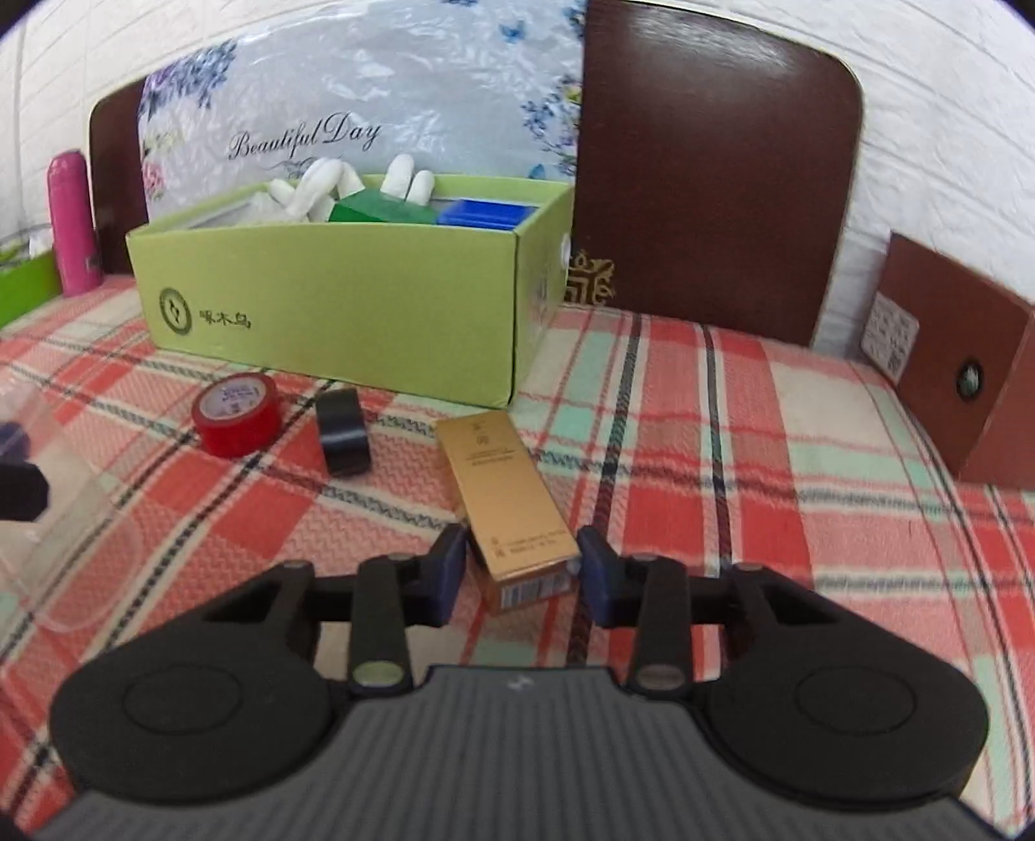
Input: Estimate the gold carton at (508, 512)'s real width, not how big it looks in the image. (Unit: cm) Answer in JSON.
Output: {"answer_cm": 3.0}
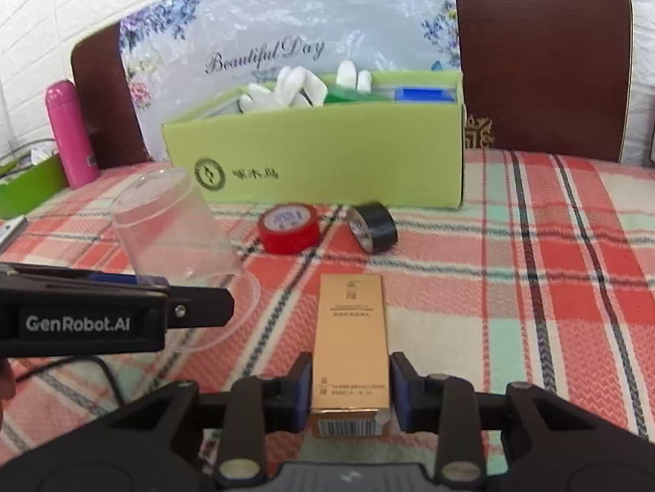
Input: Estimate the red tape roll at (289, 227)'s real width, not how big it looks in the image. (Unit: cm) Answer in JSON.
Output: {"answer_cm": 4.5}
